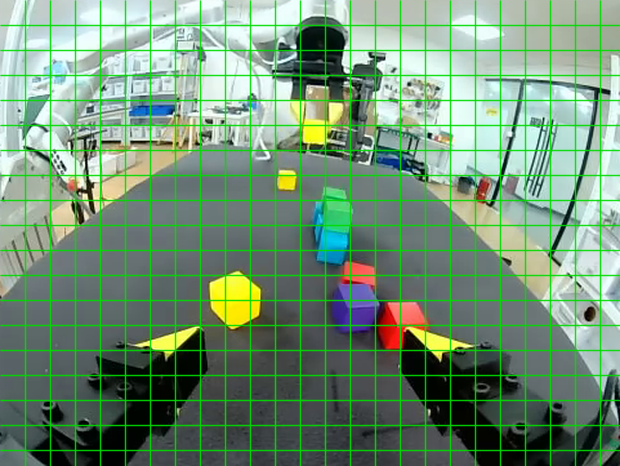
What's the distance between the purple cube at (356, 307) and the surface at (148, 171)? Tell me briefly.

Close to 334.4 centimetres.

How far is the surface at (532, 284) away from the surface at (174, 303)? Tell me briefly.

That's roughly 281.7 centimetres.

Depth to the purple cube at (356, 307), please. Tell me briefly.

Maybe 20.9 centimetres.

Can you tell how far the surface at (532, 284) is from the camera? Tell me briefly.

The depth is 189.7 centimetres.

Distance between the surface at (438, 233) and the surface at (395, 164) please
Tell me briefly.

Close to 424.7 centimetres.

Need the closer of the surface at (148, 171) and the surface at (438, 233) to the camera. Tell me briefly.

Pretty sure it's the surface at (438, 233).

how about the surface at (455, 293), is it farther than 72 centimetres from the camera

no

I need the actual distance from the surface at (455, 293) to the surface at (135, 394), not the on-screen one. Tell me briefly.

Around 33.2 centimetres, point to point.

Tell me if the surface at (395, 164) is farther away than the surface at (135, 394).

yes

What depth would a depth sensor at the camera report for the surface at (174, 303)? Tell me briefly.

The surface at (174, 303) sits about 21.4 centimetres away.

